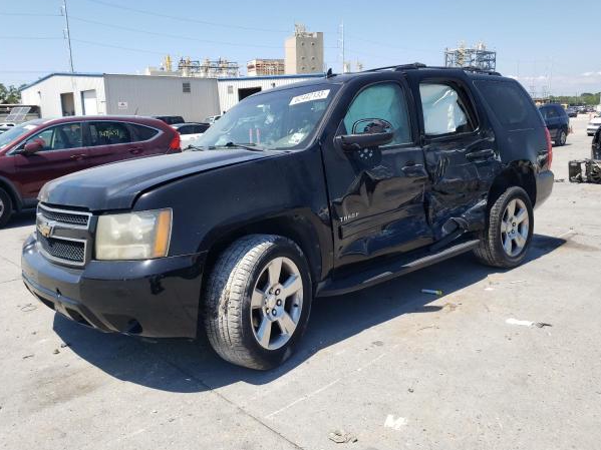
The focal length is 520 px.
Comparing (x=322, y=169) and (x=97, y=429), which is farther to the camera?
(x=322, y=169)

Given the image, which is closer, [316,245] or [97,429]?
[97,429]

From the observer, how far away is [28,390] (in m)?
3.14

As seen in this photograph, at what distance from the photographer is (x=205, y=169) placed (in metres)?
3.09

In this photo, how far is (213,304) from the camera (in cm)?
298

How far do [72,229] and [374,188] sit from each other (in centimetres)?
209

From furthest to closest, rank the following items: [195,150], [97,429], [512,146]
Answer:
1. [512,146]
2. [195,150]
3. [97,429]

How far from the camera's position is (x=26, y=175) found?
8.30 m

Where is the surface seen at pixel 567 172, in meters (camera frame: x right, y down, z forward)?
(7.01, -1.37, 13.66)

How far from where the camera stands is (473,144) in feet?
15.7

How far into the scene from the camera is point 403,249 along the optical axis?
4173mm

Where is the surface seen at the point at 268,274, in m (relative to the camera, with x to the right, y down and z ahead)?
(-0.20, 0.30, 3.19)

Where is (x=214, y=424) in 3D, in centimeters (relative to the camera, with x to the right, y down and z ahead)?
(-46, 105, 273)

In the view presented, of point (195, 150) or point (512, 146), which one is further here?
point (512, 146)

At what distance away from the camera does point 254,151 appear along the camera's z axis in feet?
11.8

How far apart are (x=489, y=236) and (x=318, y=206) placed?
2.30 m

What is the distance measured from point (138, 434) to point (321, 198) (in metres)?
1.81

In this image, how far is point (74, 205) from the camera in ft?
10.1

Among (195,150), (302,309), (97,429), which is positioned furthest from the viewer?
(195,150)

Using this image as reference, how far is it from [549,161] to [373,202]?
3071 mm

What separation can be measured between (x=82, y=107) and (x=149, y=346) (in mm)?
38185

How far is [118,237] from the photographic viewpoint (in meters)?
2.86

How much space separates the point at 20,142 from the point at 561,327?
8.16 metres
